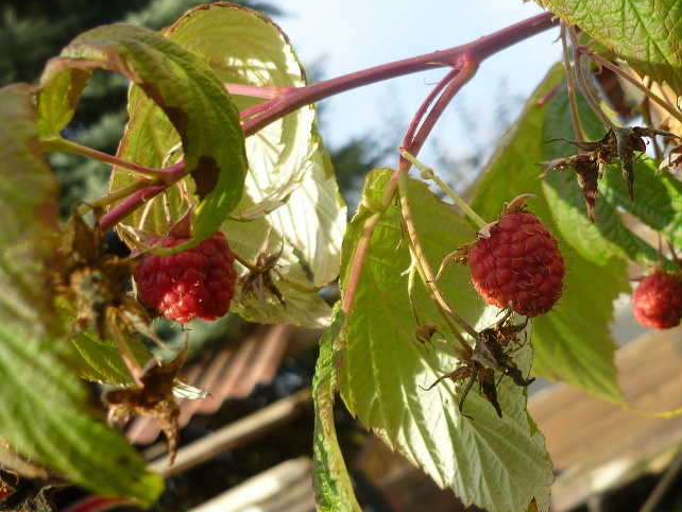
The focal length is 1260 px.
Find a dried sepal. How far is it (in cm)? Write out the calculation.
Pixel: (97, 282)
Edges: (66, 223), (125, 333)
Size in pixels = sqrt((125 - 66)^2 + (333 - 223)^2) = 125 px
True size ≈ 1.9 cm
Distance from the camera = focal length * true size / size in pixels = 1260 * 1.9 / 125 = 19.2 cm
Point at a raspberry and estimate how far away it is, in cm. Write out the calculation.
Pixel: (517, 265)
Edges: (496, 222), (543, 313)
Size in pixels = sqrt((543 - 496)^2 + (313 - 222)^2) = 102 px
True size ≈ 1.9 cm
Distance from the camera = focal length * true size / size in pixels = 1260 * 1.9 / 102 = 23.5 cm
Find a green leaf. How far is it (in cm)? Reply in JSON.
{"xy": [412, 364], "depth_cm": 25.9}
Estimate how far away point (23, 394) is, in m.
0.171
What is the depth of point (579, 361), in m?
0.350
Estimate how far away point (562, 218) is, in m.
0.304
